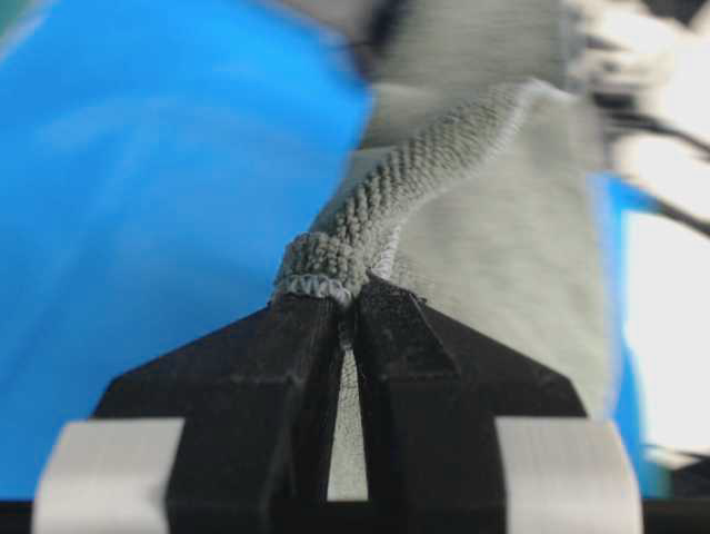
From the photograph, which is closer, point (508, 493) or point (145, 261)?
point (508, 493)

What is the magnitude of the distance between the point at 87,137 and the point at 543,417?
63.2 centimetres

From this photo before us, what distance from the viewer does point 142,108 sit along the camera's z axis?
686 mm

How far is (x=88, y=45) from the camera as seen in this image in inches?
27.50

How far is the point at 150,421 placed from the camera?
0.08 m

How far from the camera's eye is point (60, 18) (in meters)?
0.70

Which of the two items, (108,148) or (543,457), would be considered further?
(108,148)

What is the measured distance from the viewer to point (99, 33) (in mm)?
710

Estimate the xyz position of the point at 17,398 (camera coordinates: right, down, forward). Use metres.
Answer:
(-0.242, 0.095, 0.502)

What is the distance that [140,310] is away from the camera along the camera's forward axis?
1.882 ft

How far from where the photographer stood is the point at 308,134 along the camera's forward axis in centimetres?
75.4

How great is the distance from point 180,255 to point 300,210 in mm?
134

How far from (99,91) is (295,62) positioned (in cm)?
22.7

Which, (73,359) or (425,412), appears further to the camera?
(73,359)

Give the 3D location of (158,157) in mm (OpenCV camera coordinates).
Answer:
(-185, -103, 662)

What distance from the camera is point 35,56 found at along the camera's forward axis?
2.185 feet

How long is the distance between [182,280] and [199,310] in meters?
0.03

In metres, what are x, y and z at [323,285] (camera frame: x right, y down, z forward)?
(-0.006, 0.003, 0.132)

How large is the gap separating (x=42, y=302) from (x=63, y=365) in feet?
0.18

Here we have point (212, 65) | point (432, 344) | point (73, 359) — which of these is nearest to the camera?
point (432, 344)

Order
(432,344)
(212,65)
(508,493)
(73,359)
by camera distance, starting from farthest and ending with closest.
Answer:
(212,65)
(73,359)
(432,344)
(508,493)

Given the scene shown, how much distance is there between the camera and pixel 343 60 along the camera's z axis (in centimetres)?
82.5

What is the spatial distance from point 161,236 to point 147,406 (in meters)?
0.55
